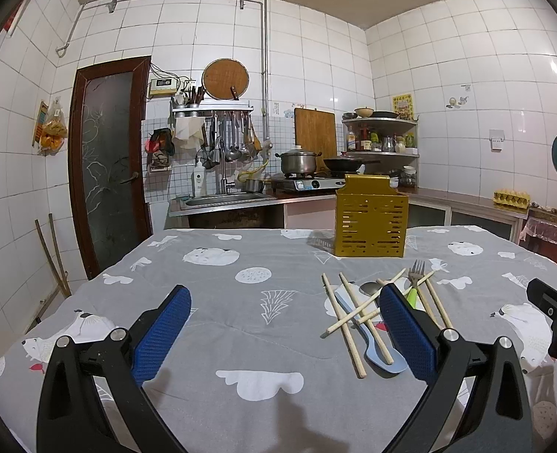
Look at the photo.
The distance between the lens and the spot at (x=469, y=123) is 1.254 m.
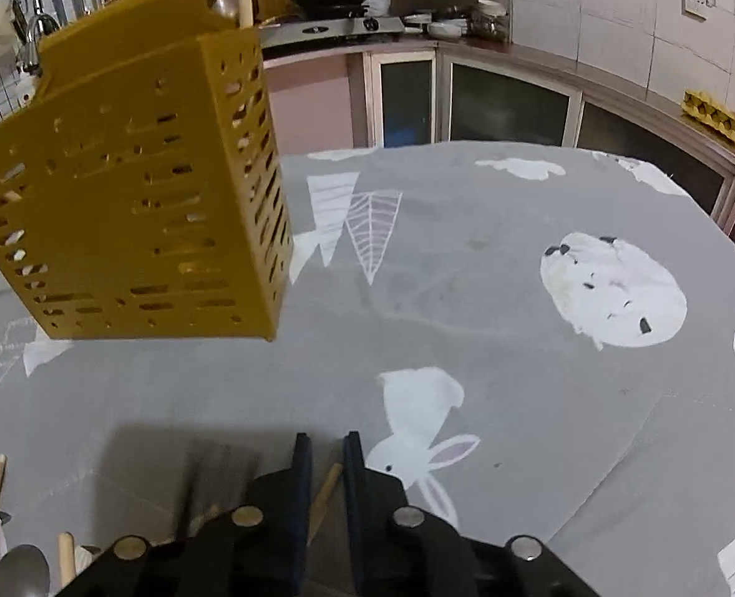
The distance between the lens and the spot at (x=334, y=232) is 0.222 m.
